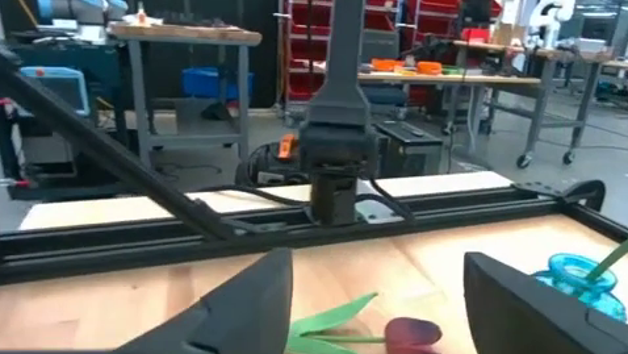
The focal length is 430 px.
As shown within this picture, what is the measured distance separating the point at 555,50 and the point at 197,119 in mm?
2745

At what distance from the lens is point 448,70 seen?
3.215 m

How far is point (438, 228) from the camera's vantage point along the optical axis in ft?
1.803

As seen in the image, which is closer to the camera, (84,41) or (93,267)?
(93,267)

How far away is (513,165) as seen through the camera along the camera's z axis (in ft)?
11.406

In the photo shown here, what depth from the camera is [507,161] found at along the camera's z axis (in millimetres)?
3583

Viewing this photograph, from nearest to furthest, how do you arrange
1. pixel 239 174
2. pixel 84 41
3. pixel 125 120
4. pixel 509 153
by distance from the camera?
pixel 239 174 → pixel 84 41 → pixel 125 120 → pixel 509 153

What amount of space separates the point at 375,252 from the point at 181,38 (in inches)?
82.88

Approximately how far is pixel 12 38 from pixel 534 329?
268.8 centimetres

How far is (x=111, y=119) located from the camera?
2.652 meters

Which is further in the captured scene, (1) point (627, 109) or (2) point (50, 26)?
(1) point (627, 109)

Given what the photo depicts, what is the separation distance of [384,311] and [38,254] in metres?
0.341

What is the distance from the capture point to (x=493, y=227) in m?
0.564

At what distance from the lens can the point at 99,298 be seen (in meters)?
0.395

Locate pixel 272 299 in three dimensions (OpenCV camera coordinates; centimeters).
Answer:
(-0.8, 2.4, 8.3)

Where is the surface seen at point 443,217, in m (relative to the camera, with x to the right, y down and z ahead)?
(0.172, 0.054, 0.551)

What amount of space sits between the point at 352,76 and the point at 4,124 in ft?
7.252

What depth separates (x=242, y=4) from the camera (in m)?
3.966

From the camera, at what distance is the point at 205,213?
1.479 ft

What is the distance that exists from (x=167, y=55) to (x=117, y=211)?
3318mm

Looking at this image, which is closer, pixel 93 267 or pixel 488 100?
pixel 93 267

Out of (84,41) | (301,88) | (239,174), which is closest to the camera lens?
(239,174)

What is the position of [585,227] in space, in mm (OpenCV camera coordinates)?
(386, 71, 575)
